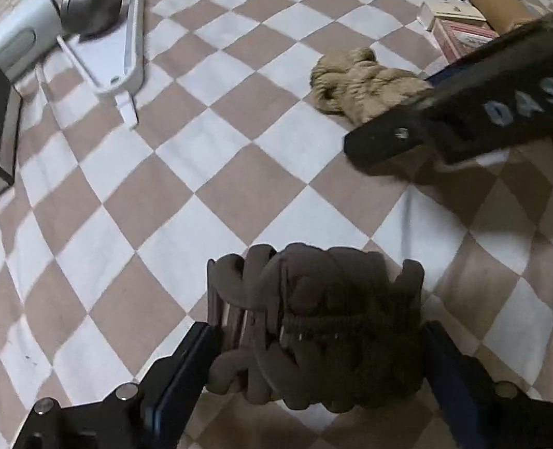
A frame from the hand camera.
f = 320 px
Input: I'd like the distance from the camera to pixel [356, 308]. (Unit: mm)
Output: 97 millimeters
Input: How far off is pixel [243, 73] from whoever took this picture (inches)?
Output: 7.1 inches
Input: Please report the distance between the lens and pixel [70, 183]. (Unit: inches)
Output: 6.2 inches
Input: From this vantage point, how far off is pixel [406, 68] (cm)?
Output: 17.8 centimeters
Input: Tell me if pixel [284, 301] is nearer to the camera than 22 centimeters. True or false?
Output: True
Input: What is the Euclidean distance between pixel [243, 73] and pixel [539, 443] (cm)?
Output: 21.8 centimeters
